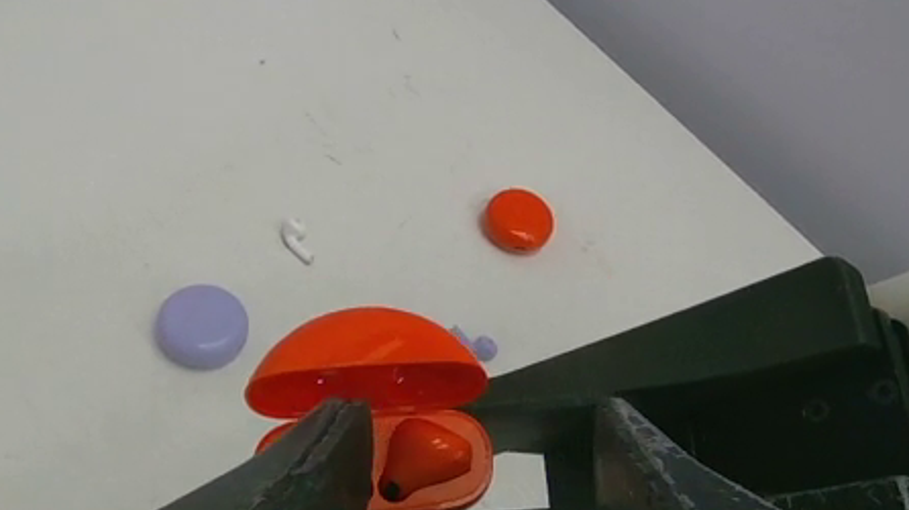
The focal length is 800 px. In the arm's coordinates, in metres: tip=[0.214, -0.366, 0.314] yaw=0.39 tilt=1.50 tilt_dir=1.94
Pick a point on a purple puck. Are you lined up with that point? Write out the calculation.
Purple puck: at (202, 327)
Spot straight below the gripper: (456, 449)
Offset right in the picture ≈ -0.079 m
Offset up in the picture ≈ 0.181 m
Picture right, in the arm's axes = (cos(yaw), sin(yaw)) = (cos(0.39), sin(0.39)) = (0.925, 0.380)
Picture up, in the arm's axes = (-sin(yaw), cos(yaw)) = (-0.380, 0.925)
Move = offset right · picture right + offset up · picture up = -0.079 · (0.925, 0.380) + 0.181 · (-0.380, 0.925) = (-0.142, 0.137) m
Target = tip + move = (0.214, -0.366) + (-0.142, 0.137) = (0.072, -0.229) m
Length of the move = √((-0.142)² + 0.137²) = 0.197 m
Lined up (within 0.02 m)? 0.197 ≥ 0.02, so no
